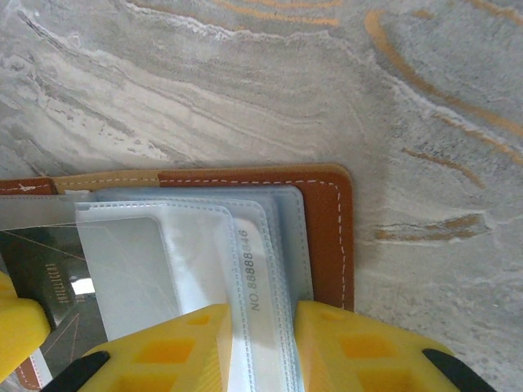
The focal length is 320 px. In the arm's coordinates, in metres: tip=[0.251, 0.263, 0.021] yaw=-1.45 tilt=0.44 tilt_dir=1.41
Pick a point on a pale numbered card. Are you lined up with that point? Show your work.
Pale numbered card: pixel (260, 282)
Where the gripper would land: (266, 317)
Offset right in the picture: about 0.001 m
Offset up in the picture: about 0.015 m
Picture right, in the arm's axes = (cos(yaw), sin(yaw)) = (cos(-1.45), sin(-1.45)) = (0.121, -0.993)
Picture up, in the arm's axes = (-sin(yaw), cos(yaw)) = (0.993, 0.121)
Move = offset right * picture right + offset up * picture up = 0.001 * (0.121, -0.993) + 0.015 * (0.993, 0.121) = (0.015, 0.001) m
Target = tip + move = (0.251, 0.263) + (0.015, 0.001) = (0.266, 0.264) m
Length of the move = sqrt(0.015^2 + 0.001^2) = 0.015 m
Lined up (within 0.02 m)? 0.015 < 0.02, so yes
